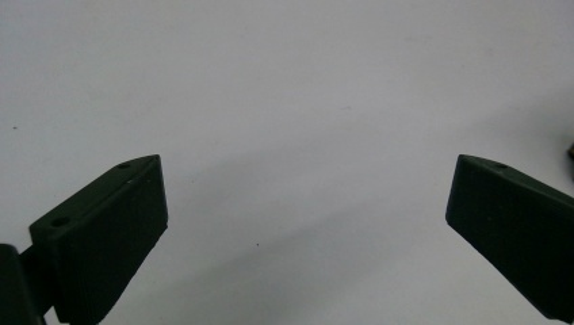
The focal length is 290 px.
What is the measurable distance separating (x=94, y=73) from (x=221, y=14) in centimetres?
11.0

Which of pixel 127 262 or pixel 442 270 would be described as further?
pixel 442 270

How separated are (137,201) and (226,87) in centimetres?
14.6

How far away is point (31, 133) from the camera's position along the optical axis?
0.17 meters

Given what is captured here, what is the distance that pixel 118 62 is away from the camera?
0.20 meters

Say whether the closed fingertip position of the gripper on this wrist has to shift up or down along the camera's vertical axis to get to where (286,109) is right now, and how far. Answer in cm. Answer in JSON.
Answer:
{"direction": "up", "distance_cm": 4.4}

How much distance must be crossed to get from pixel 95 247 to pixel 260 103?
157 mm

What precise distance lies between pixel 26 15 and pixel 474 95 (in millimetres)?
351

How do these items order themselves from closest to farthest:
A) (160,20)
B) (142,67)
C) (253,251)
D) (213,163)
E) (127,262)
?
(127,262), (253,251), (213,163), (142,67), (160,20)

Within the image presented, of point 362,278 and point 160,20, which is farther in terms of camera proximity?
point 160,20

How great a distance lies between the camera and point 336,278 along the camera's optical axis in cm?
15.6

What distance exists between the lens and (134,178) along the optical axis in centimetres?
7.5

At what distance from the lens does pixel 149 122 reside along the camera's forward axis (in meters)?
0.18

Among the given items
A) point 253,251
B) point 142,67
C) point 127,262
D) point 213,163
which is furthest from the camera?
point 142,67

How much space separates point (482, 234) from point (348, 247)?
9.1cm

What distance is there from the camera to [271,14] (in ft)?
0.83

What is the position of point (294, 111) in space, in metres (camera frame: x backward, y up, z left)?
(-0.206, 0.035, -0.006)

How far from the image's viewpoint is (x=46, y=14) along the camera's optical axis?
215mm

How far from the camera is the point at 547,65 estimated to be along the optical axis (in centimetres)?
27.6

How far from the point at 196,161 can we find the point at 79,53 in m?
0.12

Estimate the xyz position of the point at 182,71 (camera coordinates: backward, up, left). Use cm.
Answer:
(-20.8, 6.5, 7.4)

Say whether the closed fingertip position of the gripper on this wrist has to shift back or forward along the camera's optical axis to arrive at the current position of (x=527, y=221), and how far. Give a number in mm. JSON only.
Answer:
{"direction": "back", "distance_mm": 42}

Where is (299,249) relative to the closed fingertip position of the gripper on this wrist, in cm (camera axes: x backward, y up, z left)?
(-4.7, -4.1, 0.3)

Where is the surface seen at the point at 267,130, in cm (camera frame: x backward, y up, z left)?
(-19.5, 2.1, 1.2)

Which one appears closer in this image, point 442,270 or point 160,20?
point 442,270

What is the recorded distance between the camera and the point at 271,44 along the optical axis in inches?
9.27

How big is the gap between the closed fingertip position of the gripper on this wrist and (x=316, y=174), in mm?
72
